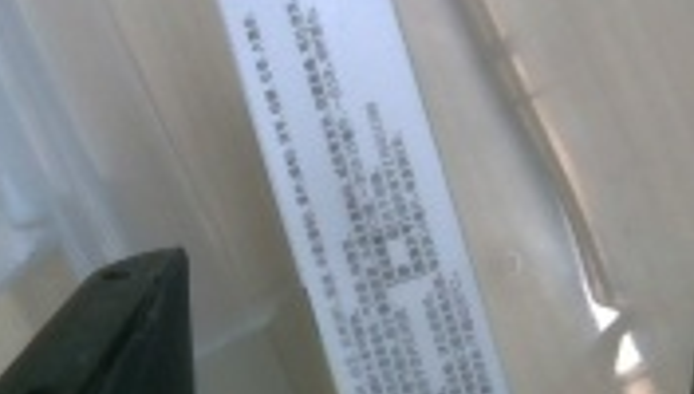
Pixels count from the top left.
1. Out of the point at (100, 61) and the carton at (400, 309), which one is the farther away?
the point at (100, 61)
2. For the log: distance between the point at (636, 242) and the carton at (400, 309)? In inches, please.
4.9 inches
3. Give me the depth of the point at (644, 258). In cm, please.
23.8 centimeters
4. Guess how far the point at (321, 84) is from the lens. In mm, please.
140 millimeters
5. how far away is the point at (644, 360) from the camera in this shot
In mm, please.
238 millimeters
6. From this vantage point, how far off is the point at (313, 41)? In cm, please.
14.0 centimeters
